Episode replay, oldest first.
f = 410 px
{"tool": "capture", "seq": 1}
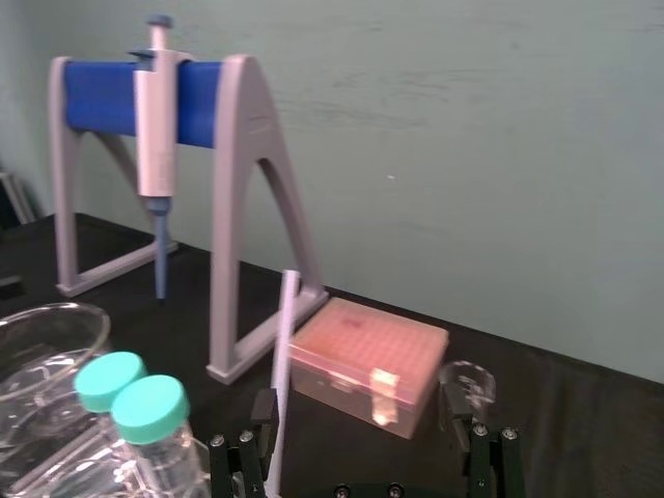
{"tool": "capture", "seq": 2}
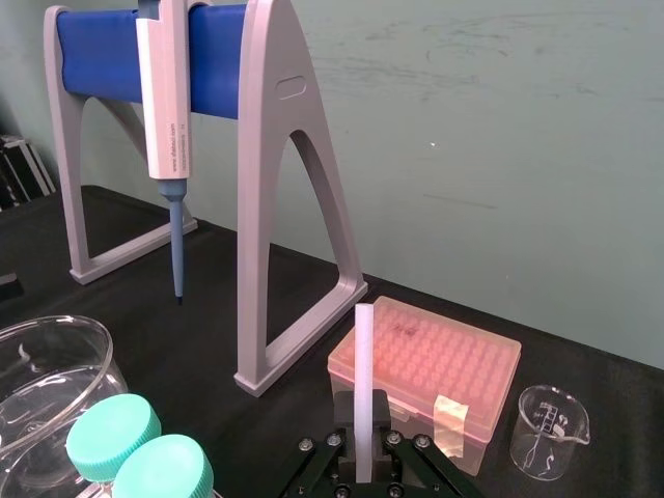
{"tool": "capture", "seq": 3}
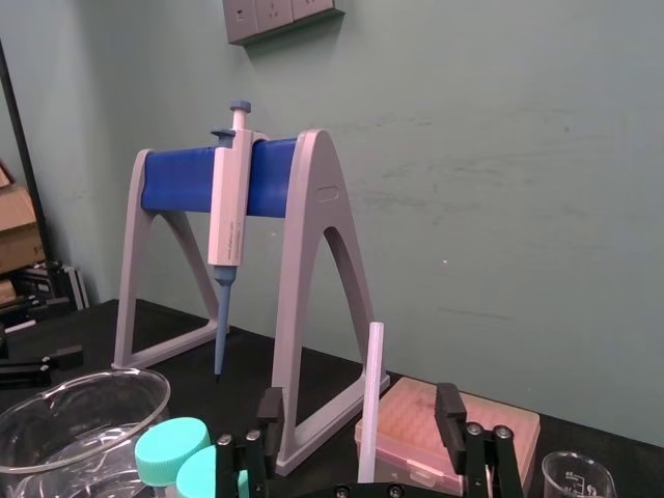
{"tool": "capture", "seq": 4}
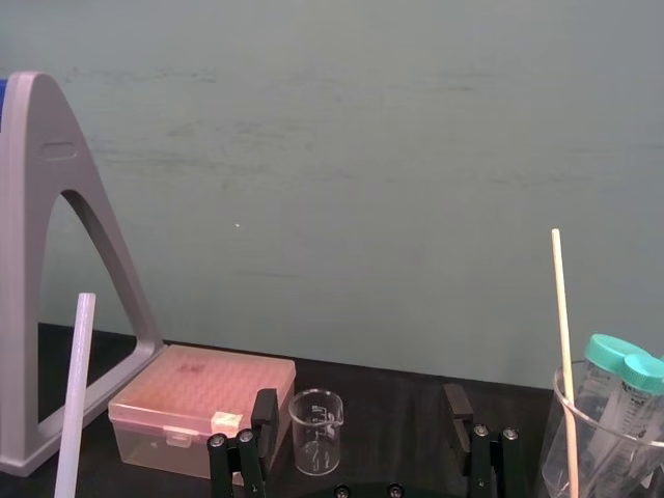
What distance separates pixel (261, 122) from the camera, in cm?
64 cm
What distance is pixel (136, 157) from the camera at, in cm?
70 cm
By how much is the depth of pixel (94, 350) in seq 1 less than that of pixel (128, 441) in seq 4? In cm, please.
4 cm
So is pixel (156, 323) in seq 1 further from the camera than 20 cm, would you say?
Yes
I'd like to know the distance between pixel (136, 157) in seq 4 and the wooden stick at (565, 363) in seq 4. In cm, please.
70 cm
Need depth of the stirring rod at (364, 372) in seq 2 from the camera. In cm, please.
15 cm
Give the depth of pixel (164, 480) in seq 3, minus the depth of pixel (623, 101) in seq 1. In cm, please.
-33 cm
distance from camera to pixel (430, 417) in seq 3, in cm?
31 cm
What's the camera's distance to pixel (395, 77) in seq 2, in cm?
61 cm
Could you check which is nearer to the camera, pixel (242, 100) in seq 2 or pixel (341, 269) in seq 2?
Pixel (242, 100) in seq 2
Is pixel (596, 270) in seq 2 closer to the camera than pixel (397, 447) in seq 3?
No
